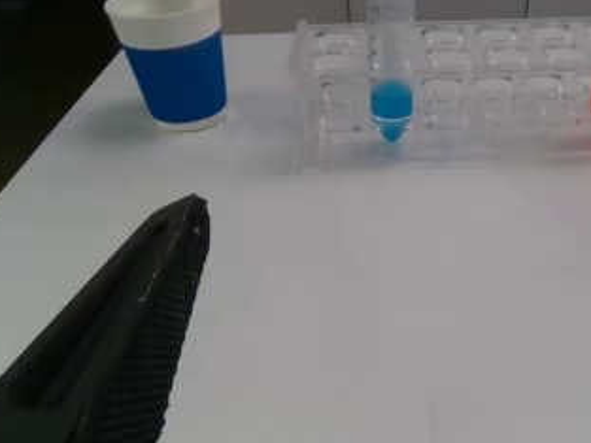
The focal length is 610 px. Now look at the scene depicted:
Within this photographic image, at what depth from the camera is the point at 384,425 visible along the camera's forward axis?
0.258m

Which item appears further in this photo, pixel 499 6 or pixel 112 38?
pixel 112 38

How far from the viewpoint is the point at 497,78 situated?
1.240 feet

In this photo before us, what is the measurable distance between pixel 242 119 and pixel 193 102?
41 mm

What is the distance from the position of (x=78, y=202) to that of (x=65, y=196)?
0.041 feet

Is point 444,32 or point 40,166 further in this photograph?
point 40,166

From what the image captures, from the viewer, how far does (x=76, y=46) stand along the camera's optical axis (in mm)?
2752

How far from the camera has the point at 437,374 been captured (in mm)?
274

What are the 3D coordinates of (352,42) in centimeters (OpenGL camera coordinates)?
(3.9, 12.1, -41.4)

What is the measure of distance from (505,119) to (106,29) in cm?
277.3

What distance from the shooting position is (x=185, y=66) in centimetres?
44.7

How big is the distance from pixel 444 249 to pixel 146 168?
22.2 cm

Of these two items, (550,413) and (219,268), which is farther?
(219,268)

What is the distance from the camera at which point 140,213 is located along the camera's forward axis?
1.334 feet

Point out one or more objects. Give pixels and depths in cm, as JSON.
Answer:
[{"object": "blue-pigment tube", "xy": [389, 74], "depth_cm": 38.9}]

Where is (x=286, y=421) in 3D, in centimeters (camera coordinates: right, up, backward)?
(-0.3, -8.7, -26.7)

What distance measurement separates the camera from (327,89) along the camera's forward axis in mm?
404

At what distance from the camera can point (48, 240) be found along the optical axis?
1.298ft
